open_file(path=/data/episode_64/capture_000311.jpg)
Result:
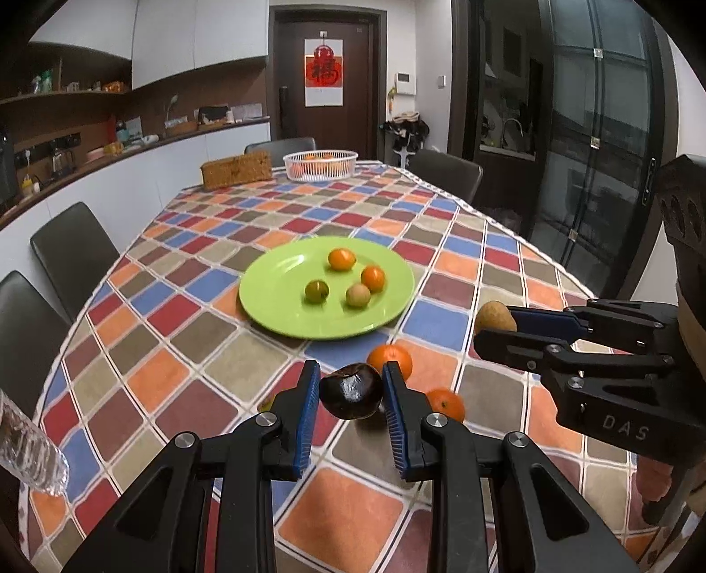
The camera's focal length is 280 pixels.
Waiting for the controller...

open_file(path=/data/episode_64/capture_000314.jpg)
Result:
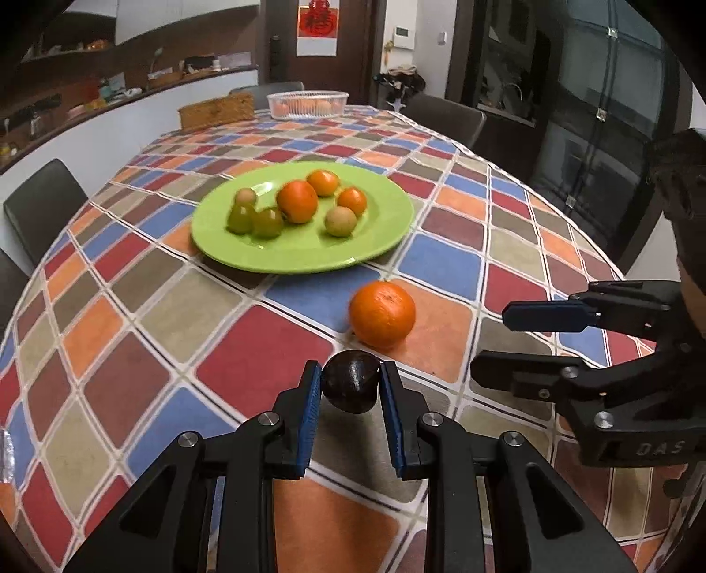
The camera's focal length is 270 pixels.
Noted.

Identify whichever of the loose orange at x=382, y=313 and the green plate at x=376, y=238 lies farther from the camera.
green plate

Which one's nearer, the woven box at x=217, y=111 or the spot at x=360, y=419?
spot at x=360, y=419

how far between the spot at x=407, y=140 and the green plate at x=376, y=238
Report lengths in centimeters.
45.3

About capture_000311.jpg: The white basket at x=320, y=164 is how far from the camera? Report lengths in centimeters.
82.7

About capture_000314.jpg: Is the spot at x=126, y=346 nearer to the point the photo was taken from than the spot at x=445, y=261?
Yes

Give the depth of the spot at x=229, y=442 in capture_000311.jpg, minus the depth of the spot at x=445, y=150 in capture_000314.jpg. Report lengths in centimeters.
-44.8

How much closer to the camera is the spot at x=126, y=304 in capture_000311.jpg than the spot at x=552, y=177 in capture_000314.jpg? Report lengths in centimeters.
68.3

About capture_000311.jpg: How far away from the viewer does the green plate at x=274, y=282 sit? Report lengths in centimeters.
35.5

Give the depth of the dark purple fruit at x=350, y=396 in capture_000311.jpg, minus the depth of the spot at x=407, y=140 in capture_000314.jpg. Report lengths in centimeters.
-42.1

